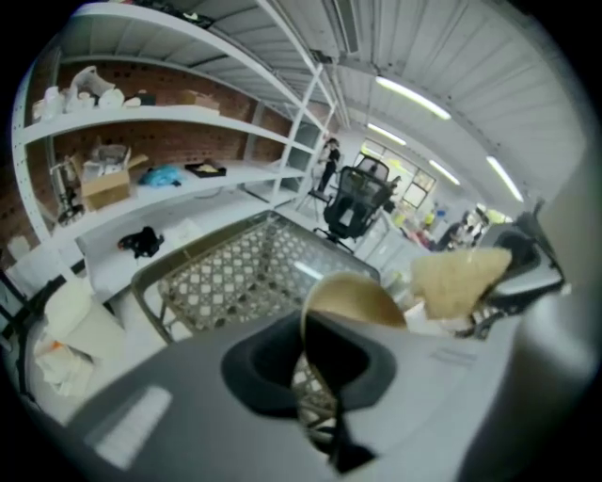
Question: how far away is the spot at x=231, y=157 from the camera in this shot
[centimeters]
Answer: 146.3 centimeters

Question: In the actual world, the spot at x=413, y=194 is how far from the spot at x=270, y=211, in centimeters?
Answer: 584.3 centimeters

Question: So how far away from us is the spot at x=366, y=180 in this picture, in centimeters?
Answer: 107.5 centimeters

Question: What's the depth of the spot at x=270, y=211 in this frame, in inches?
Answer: 25.8 inches

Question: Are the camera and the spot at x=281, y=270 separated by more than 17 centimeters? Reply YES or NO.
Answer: YES

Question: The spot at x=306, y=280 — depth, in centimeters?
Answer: 42.3 centimeters

